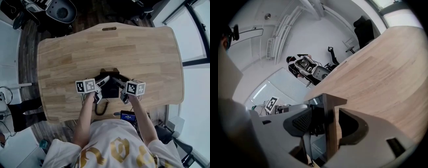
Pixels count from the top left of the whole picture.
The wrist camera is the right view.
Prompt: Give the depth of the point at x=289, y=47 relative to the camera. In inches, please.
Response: 67.4 inches

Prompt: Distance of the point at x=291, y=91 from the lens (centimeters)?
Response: 200.8 centimeters

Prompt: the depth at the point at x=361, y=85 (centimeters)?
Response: 14.8 centimeters

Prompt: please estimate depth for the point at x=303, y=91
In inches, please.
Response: 95.4 inches

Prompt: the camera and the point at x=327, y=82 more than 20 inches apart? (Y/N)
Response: N

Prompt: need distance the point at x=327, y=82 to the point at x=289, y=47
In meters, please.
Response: 2.704 meters

